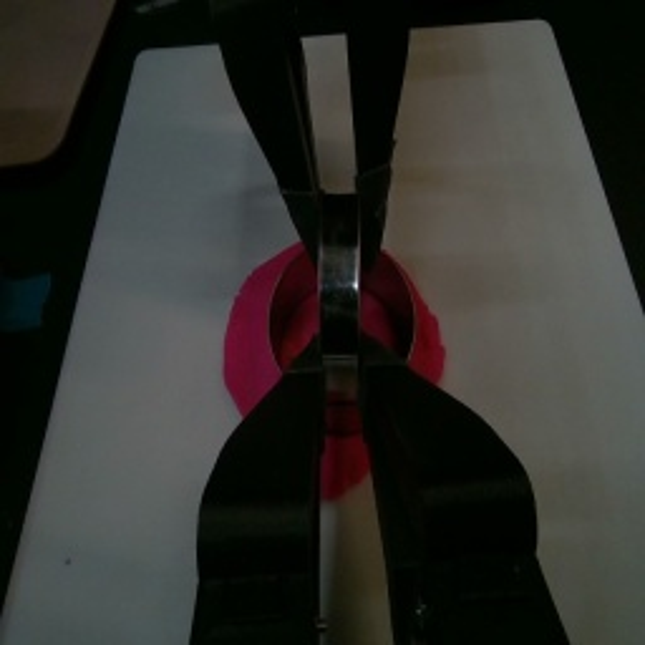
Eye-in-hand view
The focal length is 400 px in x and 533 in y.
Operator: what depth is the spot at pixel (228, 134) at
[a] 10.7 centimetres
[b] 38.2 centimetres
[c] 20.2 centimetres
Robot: c
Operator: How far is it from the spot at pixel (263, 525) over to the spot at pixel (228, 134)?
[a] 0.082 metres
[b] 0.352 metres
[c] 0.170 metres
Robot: c
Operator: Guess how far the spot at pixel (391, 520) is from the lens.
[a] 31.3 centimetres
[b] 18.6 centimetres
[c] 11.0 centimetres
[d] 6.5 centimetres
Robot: c
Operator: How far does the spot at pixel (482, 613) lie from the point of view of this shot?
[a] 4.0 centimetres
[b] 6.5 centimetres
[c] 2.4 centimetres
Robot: b
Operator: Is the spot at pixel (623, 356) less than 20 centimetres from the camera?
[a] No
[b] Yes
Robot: b
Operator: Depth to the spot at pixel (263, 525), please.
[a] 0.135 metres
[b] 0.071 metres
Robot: b
